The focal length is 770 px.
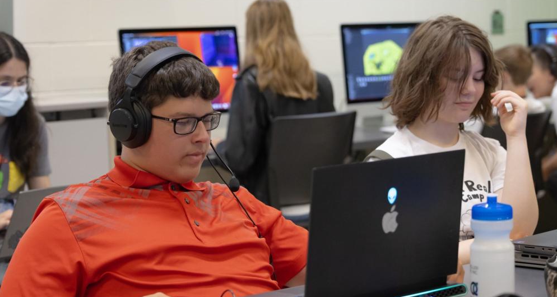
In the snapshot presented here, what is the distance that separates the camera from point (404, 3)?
15.4 ft

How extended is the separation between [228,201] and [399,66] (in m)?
0.61

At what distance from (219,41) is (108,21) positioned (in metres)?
0.55

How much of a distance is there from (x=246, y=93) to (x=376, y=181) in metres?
2.18

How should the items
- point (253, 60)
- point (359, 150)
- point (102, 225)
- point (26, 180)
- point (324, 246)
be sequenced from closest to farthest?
point (324, 246) → point (102, 225) → point (26, 180) → point (253, 60) → point (359, 150)

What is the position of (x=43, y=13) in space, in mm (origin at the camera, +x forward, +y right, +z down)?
(3612, -1092, -629)

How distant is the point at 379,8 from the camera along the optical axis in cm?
462

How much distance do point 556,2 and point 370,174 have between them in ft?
15.5

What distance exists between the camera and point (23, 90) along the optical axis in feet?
8.47

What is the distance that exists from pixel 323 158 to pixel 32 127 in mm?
1106

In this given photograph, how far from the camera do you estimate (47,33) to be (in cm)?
363

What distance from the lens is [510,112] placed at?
1.80 meters

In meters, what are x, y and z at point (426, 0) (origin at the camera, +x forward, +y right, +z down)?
(4.78, 0.92, -0.92)

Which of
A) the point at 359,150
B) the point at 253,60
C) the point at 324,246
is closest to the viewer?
the point at 324,246

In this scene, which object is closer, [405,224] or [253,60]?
[405,224]

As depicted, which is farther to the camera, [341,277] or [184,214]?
[184,214]

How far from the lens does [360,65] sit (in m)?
4.07

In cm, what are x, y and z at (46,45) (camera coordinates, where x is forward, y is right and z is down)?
(364, -109, -48)

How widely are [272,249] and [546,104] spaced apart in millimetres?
3220

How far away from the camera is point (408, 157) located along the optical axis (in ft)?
3.64

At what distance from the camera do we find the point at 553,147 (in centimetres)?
449

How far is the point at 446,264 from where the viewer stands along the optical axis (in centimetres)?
120

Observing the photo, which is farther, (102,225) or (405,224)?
(102,225)
